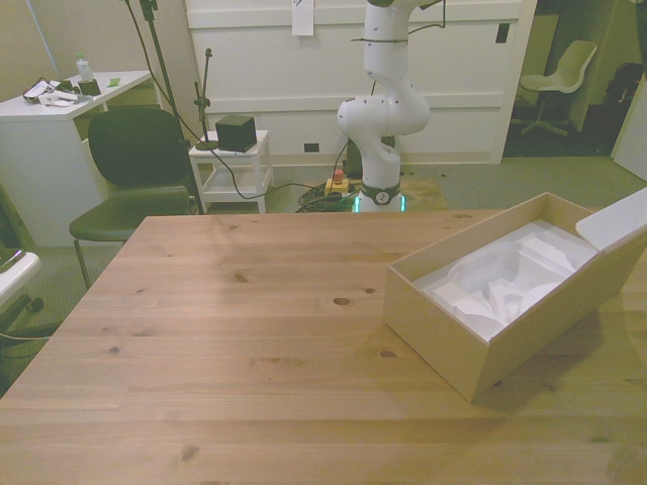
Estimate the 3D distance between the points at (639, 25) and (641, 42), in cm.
1.9
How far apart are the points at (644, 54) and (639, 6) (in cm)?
5.1
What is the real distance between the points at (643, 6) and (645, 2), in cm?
0.4
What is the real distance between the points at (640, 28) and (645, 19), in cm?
0.9
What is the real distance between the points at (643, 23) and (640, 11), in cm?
1.4
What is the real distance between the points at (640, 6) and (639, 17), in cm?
1.1
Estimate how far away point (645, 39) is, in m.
0.435
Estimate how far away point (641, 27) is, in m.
0.436
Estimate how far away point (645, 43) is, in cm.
43.5
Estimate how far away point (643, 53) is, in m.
0.438
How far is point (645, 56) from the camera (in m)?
0.437
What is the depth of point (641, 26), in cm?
43.6
